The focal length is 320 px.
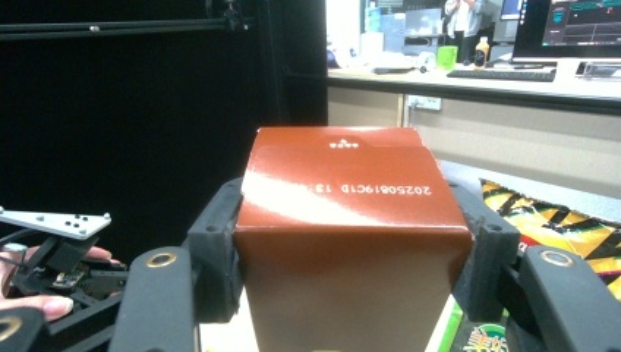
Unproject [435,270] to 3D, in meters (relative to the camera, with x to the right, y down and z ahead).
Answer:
(0.030, 0.023, 0.076)

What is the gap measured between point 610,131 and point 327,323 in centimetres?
160.8

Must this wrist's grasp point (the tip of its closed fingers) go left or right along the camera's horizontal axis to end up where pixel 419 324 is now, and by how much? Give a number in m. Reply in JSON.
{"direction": "right", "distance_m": 0.022}

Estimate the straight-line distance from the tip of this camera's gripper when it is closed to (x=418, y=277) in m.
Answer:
0.04

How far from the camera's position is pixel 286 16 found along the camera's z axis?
1391 millimetres

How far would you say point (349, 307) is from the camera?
85mm

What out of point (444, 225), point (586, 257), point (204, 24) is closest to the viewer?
point (444, 225)

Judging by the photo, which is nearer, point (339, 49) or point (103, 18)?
point (103, 18)

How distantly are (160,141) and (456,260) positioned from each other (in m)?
1.35

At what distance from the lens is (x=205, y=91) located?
4.412 feet

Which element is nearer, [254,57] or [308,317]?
[308,317]

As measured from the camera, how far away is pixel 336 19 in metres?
2.11

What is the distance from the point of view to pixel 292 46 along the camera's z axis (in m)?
1.43

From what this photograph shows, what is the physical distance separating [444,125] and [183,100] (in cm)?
122.8

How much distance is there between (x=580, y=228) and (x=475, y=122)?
1.36 m

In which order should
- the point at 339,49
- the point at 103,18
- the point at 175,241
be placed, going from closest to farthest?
the point at 103,18 < the point at 175,241 < the point at 339,49

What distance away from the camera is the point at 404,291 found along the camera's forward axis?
3.19 inches

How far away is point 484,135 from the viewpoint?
149.7cm

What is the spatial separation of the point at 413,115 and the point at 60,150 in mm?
1527

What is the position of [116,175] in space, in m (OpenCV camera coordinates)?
(-0.715, -0.005, 1.168)

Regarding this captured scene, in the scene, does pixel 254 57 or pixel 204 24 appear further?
pixel 254 57

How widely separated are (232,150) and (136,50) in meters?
0.56

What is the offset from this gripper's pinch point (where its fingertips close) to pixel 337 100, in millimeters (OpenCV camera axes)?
(159, -475, 1849)

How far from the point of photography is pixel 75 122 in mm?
1040

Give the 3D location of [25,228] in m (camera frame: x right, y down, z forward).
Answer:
(-0.257, 0.046, 0.285)

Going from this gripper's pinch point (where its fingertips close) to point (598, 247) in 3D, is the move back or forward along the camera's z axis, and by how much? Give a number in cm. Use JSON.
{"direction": "forward", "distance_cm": 16.5}

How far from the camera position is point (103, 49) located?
1.04 m
